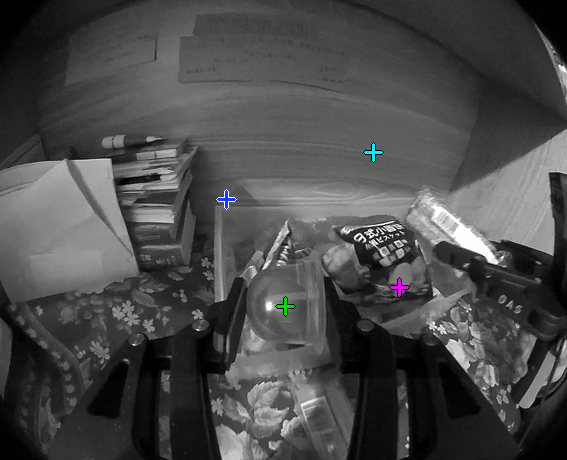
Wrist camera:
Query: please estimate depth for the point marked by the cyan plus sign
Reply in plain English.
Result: As far as I can tell, the point marked by the cyan plus sign is 307 millimetres from the camera.
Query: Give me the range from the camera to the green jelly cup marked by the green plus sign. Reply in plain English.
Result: The green jelly cup marked by the green plus sign has a depth from the camera of 99 millimetres.
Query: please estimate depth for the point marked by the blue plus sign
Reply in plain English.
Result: The point marked by the blue plus sign appears at a camera distance of 313 millimetres.
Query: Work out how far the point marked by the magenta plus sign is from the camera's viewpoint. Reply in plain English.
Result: Relative to the camera, the point marked by the magenta plus sign sits at a depth of 158 millimetres.
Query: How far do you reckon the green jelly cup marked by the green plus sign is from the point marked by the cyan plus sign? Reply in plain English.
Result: The vector from the green jelly cup marked by the green plus sign to the point marked by the cyan plus sign has a length of 295 millimetres.
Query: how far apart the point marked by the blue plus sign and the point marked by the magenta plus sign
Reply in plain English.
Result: The distance from the point marked by the blue plus sign to the point marked by the magenta plus sign is 253 millimetres.
